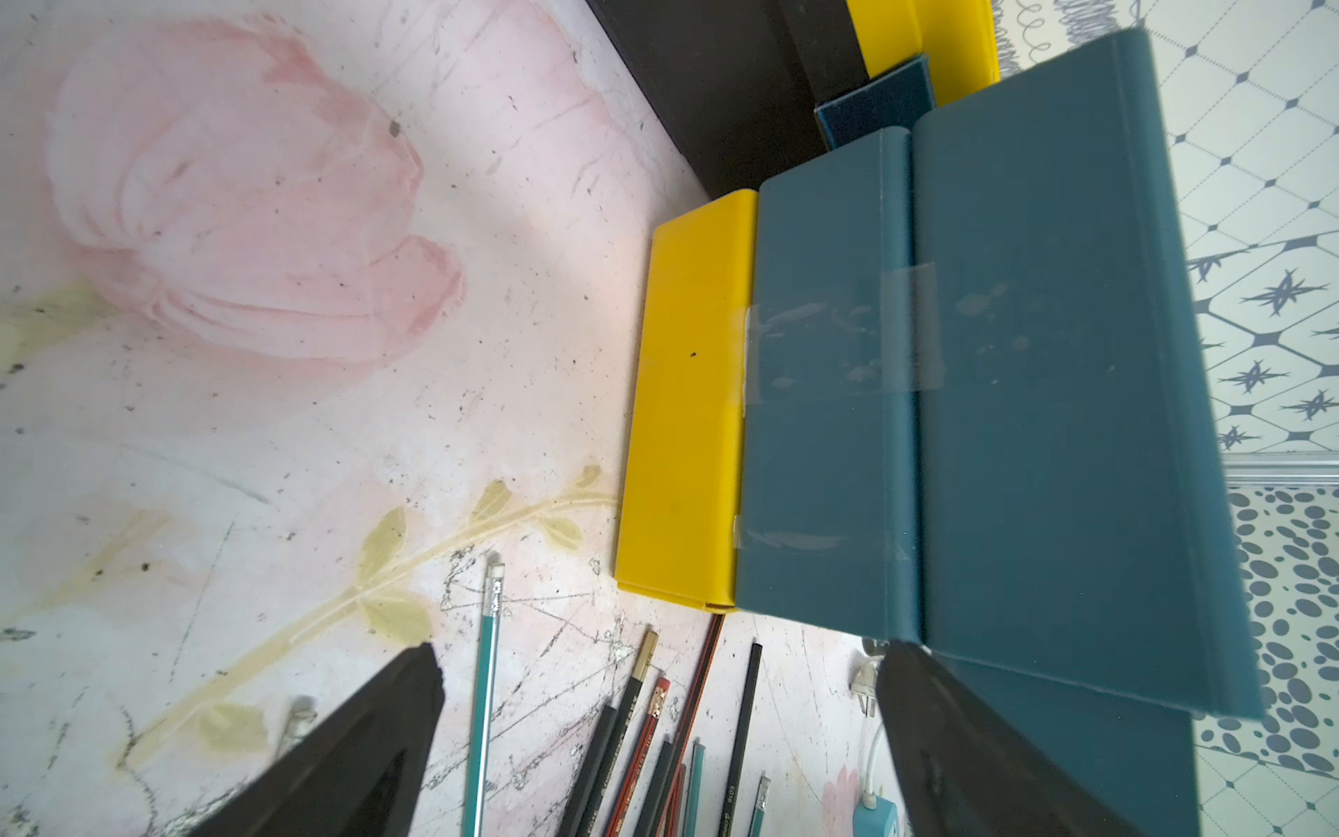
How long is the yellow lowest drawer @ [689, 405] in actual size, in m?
Maybe 0.202 m.

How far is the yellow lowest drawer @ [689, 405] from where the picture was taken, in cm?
Roughly 24.2 cm.

